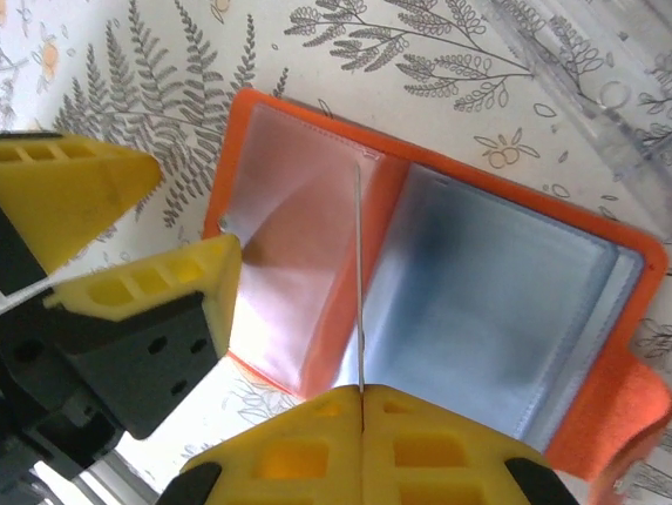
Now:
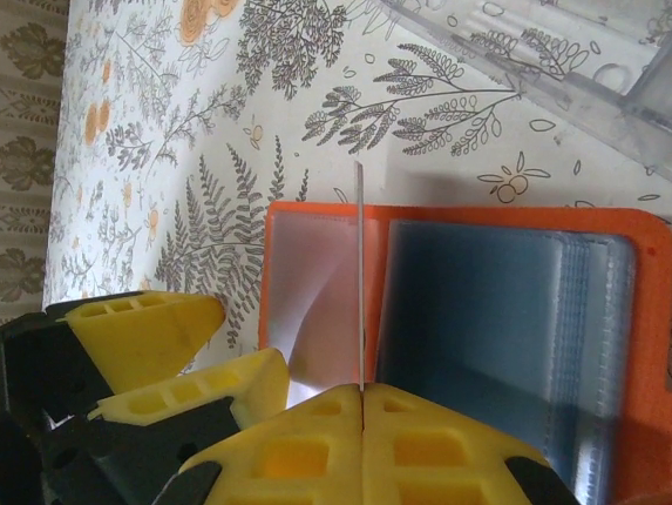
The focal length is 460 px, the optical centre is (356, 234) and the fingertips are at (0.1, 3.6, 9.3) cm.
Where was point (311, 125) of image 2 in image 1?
[298, 19]
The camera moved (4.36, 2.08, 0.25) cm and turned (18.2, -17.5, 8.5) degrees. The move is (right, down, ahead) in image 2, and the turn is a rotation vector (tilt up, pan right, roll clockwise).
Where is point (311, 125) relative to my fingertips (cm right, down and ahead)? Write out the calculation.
Same point in image 1: (298, 19)
Lens distortion: small
With the camera's turn undone = (298, 19) rotated by (-18.2, 17.5, -8.5) degrees = (421, 179)
Shift in x = 421 - 311 = 110 px
Pixels from centre = 421 - 356 = 65 px
Depth = (focal length × move right - pixels from centre × move ahead) / shift = (460 × 4.36 - 65 × 0.25) / 110 = (2005.6 - 16.25) / 110 = 1989.35 / 110 = 18.1 cm
Right of the camera = (x - centre x) × depth / focal length = (311 - 356) × 18.1 / 460 = -1.8 cm
Down from the camera = (y - centre y) × depth / focal length = (125 - 234) × 18.1 / 460 = -4.3 cm
From the fingertips = (right, down, depth) - fingertips = (-1.8, -4.3, 18.1) - (0.1, 3.6, 9.3) = (-1.9, -7.9, 8.8) cm
Would the fingertips close on that exact spot? no
